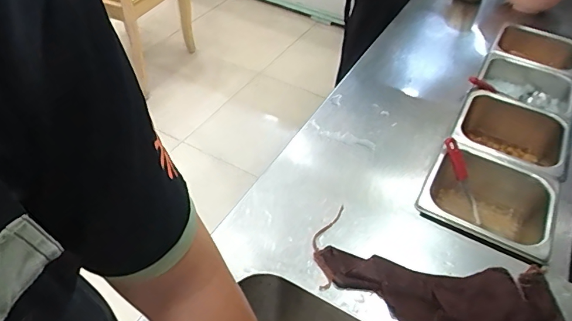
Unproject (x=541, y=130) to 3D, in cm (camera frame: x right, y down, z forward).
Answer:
(42.5, -5.0, 71.1)

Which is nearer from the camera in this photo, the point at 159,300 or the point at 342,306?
the point at 159,300

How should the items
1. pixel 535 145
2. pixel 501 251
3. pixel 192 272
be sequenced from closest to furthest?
pixel 192 272 < pixel 501 251 < pixel 535 145

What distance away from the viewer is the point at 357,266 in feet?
1.641

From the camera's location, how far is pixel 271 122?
193.0cm

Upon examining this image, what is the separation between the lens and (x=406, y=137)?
0.676 metres

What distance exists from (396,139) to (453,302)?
274 millimetres

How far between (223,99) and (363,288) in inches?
67.47

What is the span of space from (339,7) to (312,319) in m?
2.146

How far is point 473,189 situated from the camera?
0.671 metres

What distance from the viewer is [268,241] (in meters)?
0.530

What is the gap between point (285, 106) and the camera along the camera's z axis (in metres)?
1.978

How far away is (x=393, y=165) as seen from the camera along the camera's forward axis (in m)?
0.649

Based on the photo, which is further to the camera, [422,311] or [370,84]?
[370,84]

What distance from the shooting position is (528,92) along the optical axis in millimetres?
823

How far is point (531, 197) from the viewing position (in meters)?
0.620

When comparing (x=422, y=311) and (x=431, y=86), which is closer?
(x=422, y=311)

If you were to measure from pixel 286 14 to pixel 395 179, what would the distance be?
2262mm

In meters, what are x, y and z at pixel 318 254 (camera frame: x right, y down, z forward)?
(0.039, 0.114, 0.519)

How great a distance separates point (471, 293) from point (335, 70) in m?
1.771

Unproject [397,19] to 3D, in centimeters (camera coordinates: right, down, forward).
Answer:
(25.4, -32.3, 97.7)

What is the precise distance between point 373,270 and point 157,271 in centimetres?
28.9

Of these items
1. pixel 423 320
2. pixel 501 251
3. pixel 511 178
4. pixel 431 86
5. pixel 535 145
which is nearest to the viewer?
pixel 423 320
